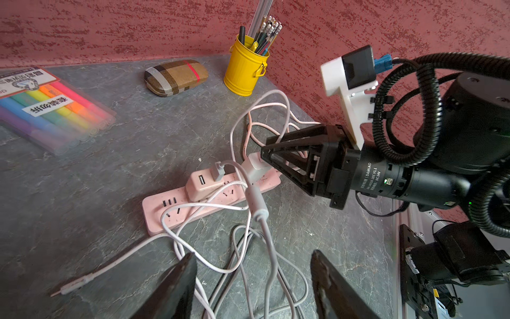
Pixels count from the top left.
[request] Forward distance along the gripper's pointing direction, fingertips to the pink power strip?
[reply] about 118 mm
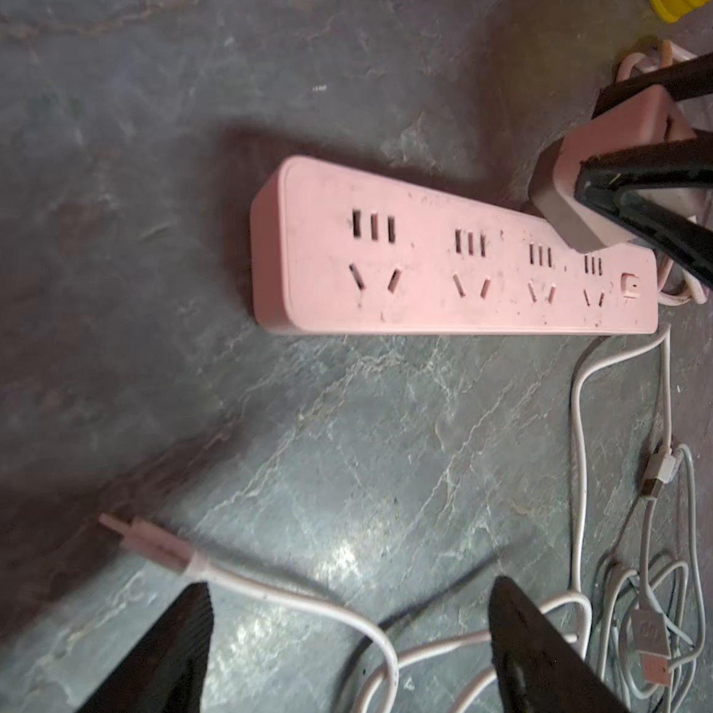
[request] Forward distance along the gripper's pointing direction, fingertips to the pink power strip?
[reply] about 61 mm
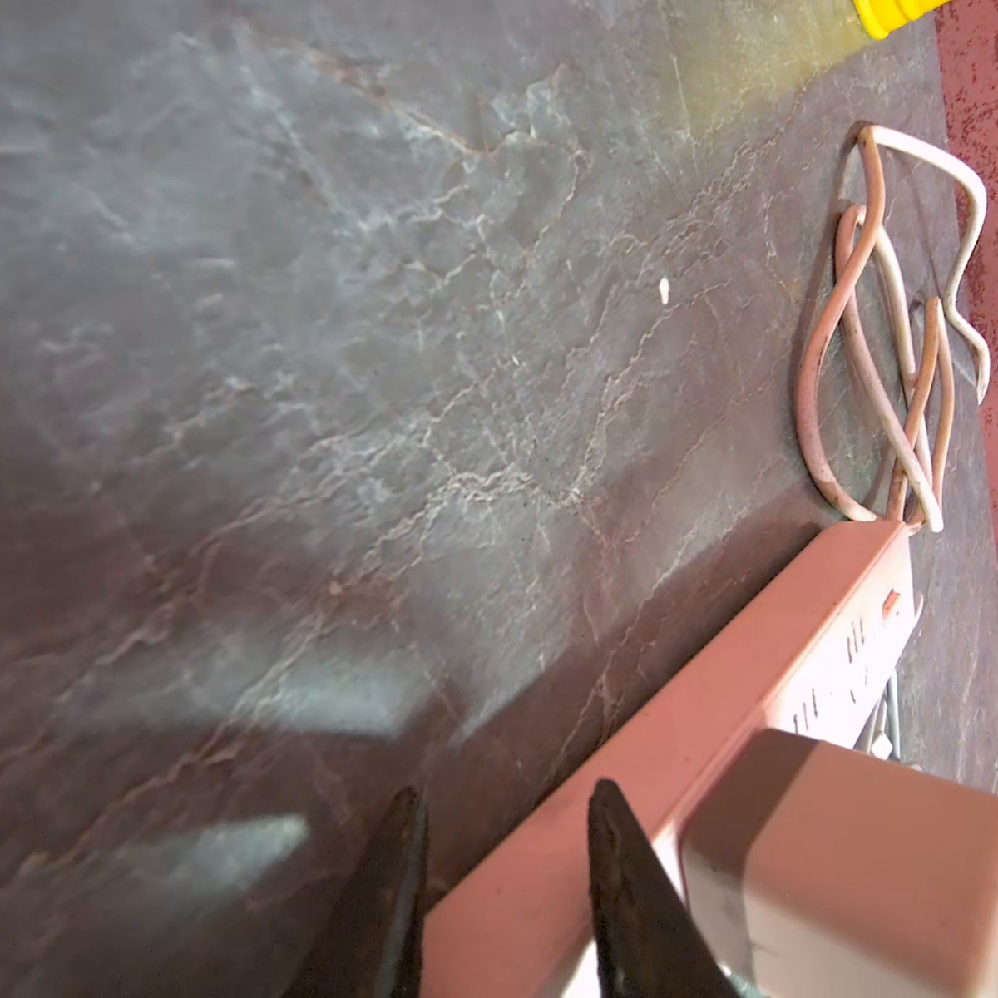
[request] Forward distance along the gripper's pointing direction, fingertips to the pink power strip?
[reply] about 47 mm
